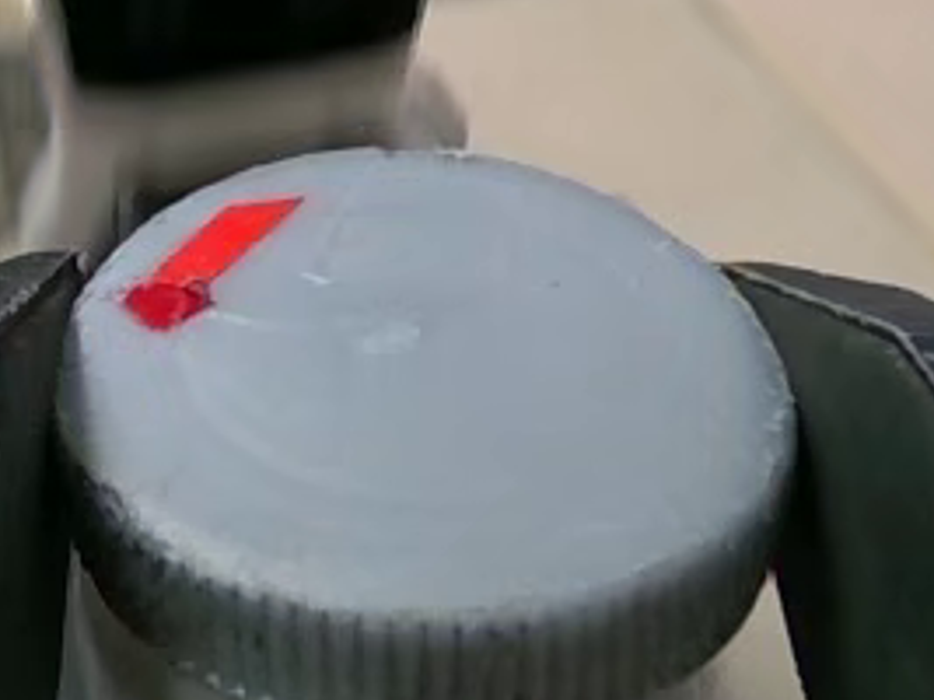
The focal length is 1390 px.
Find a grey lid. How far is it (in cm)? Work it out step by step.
Pixel: (442, 474)
Edges: (64, 444), (792, 444)
Size in the image = 792 - 64 = 728 px
Physical size ~ 4.4 cm
Distance = focal length * physical size / size in the image = 1390 * 4.4 / 728 = 8.4 cm
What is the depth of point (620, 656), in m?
0.077
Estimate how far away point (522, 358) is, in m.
0.090
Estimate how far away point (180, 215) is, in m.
0.108
